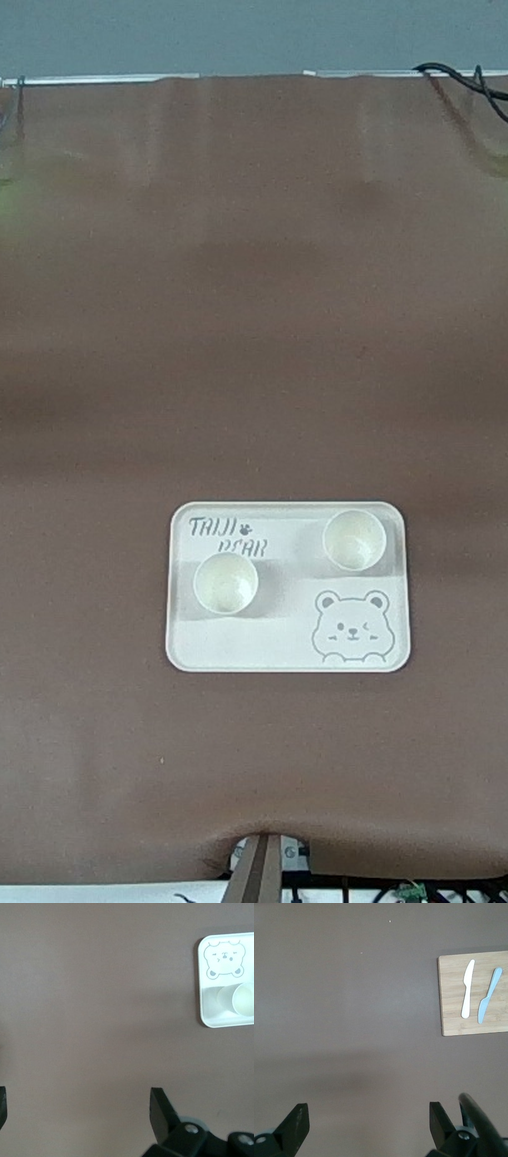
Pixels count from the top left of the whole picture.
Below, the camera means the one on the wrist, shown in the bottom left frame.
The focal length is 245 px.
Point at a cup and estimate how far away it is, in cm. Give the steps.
Pixel: (249, 998)
Opposite edges: (241, 984), (241, 1015)
Apparent size = 1015 - 984 = 31 px
Physical size ≈ 6.8 cm
Distance from the camera = focal length × physical size / apparent size = 245 × 6.8 / 31 = 53.7 cm
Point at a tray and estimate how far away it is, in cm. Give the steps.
Pixel: (218, 1019)
Opposite edges: (243, 933), (250, 1024)
Apparent size = √((250 - 243)² + (1024 - 933)²) = 91 px
Physical size ≈ 22.3 cm
Distance from the camera = focal length × physical size / apparent size = 245 × 22.3 / 91 = 60.0 cm
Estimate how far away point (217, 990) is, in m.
0.594
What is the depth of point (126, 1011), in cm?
59.5
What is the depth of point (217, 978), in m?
0.591
